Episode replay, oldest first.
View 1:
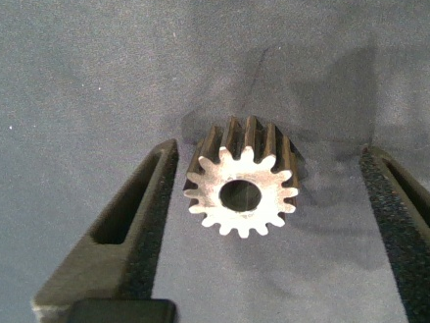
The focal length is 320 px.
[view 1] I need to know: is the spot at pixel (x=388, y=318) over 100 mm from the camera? Yes.
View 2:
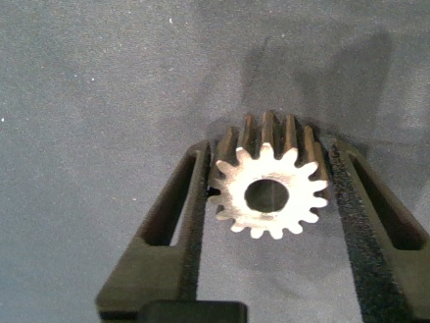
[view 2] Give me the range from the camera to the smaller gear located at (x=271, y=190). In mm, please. 119
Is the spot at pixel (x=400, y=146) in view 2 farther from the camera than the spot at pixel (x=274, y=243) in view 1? No.
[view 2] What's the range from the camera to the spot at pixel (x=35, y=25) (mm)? 112
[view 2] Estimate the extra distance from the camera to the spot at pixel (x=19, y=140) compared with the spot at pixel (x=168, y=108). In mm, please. 20
